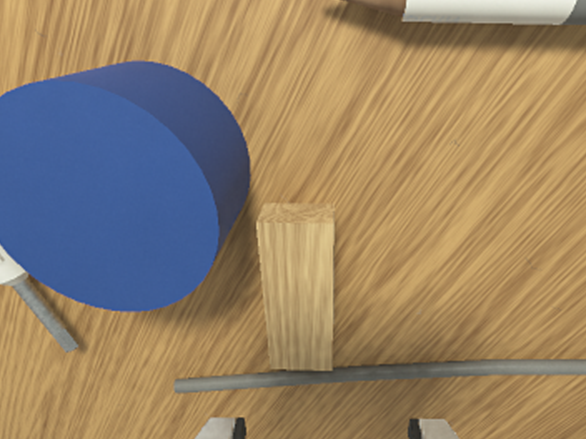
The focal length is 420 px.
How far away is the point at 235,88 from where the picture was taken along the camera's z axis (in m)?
0.129

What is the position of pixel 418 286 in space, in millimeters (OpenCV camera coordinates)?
(47, 25, 150)

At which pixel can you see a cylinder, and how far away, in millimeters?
(112, 182), 101 millimeters

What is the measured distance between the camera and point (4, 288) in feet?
0.563

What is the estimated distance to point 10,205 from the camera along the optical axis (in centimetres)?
10.6

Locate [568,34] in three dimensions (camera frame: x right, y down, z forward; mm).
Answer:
(74, -48, 113)

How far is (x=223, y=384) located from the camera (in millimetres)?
174

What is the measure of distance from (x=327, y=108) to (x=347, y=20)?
0.023 m

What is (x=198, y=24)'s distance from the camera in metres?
0.124

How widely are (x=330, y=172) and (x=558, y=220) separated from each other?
3.04 inches

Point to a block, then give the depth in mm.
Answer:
(298,283), 137 mm

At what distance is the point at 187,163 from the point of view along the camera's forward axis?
9.7cm

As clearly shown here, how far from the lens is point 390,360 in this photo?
0.167 m

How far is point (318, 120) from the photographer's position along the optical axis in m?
0.130
